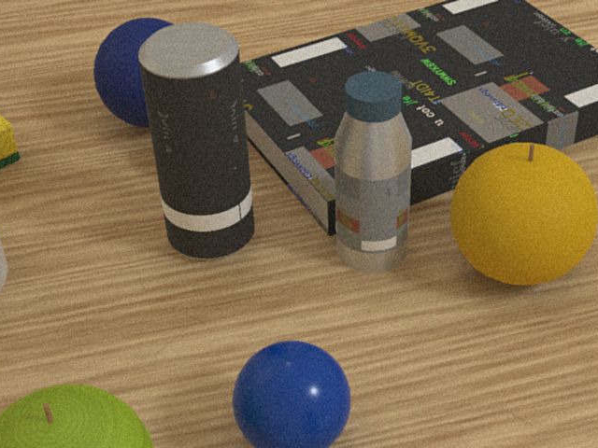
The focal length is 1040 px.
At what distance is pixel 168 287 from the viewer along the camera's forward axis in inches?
23.77

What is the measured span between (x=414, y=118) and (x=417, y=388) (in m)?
0.21

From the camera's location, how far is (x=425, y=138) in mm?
660

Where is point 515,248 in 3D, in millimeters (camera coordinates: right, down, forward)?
(114, 13, 549)

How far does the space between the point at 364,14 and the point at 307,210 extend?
251mm

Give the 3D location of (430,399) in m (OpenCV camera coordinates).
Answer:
(0.067, 0.090, 0.532)

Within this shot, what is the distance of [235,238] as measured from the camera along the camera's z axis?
611 mm

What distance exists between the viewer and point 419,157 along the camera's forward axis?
0.65 meters

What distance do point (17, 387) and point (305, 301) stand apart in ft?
0.53

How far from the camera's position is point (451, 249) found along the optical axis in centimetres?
61.9

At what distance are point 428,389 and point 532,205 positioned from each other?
0.361 ft

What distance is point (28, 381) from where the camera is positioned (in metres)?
0.55

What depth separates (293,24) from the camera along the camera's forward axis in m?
0.83

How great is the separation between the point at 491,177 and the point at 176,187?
0.570 feet

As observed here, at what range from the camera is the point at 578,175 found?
559 millimetres

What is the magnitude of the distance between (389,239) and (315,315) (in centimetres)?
6.1

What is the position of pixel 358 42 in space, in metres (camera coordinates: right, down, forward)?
(0.043, -0.131, 0.753)

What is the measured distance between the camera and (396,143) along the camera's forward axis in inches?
21.84
